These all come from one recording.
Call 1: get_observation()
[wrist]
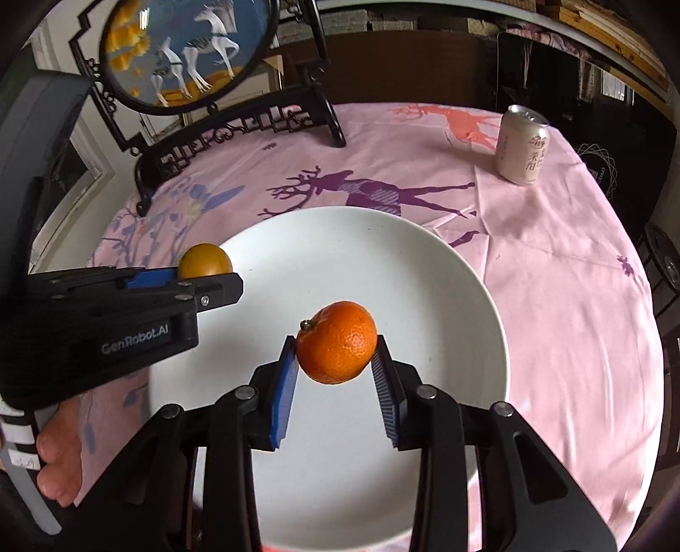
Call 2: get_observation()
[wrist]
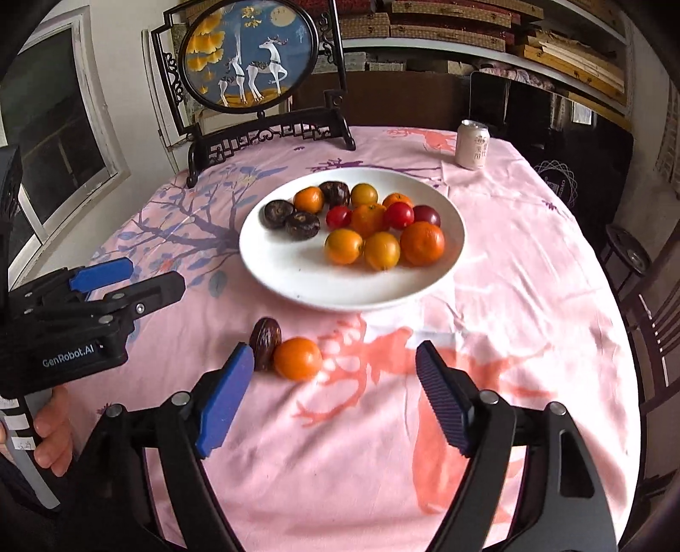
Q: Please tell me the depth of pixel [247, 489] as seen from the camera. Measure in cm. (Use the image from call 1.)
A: ~4.1 centimeters
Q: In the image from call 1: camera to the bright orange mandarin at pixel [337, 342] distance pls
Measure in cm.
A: ~10.0 centimeters
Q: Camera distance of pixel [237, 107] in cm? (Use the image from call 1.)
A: ~33.7 centimeters
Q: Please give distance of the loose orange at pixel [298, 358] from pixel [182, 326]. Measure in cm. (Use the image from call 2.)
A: ~15.2 centimeters
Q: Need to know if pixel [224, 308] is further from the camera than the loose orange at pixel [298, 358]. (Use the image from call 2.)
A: yes
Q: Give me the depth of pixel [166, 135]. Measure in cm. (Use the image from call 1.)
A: ~105.6 centimeters
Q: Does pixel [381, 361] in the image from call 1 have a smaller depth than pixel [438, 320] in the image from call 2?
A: yes
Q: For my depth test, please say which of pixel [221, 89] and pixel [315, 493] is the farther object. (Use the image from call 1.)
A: pixel [221, 89]
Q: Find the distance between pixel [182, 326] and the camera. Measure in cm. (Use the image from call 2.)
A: ~24.8 centimeters
